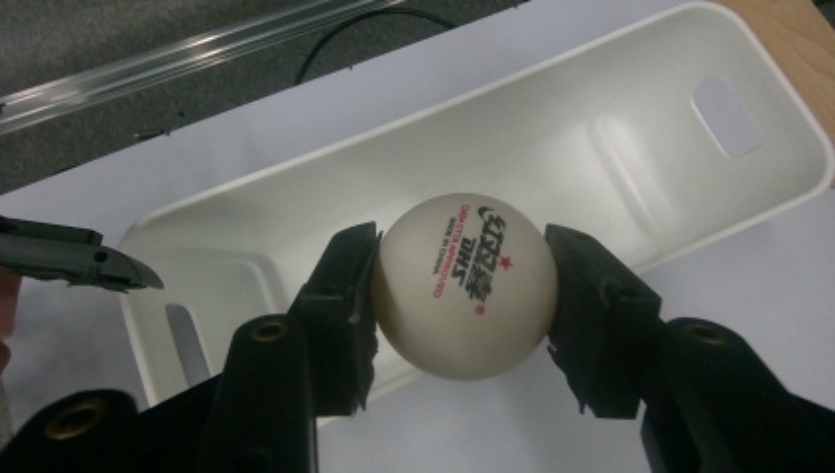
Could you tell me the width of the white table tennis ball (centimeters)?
Edge to edge, the white table tennis ball spans 4 centimeters.
